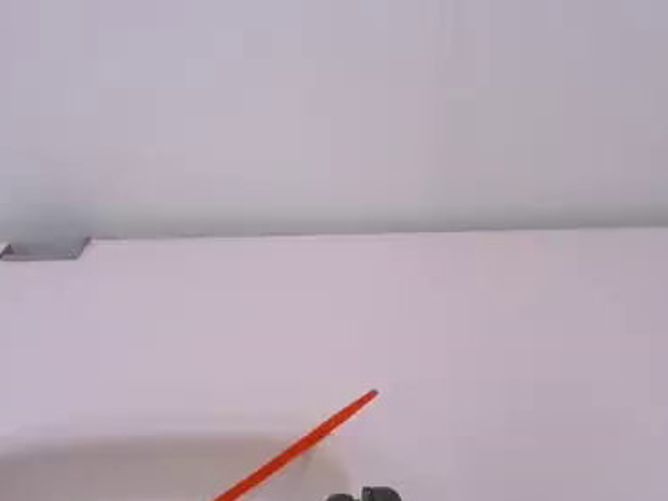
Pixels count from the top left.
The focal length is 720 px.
I need to know which of the spot at pixel (x=157, y=222) and the spot at pixel (x=260, y=327) is farther from the camera.
the spot at pixel (x=157, y=222)
How far does the camera sit from the spot at pixel (x=619, y=456)? Use centimeters.
35.9 centimetres
Give the depth of the spot at pixel (x=235, y=39) relative to the camera. Use centimeters.
53.1 centimetres
Length of the straight line joining the spot at pixel (x=267, y=400) and the spot at pixel (x=619, y=456)? Use centimeters.
19.3 centimetres
Give me the difference in range between the spot at pixel (x=213, y=296) and the spot at pixel (x=267, y=400), the first being farther. Use centimeters.
9.9 centimetres
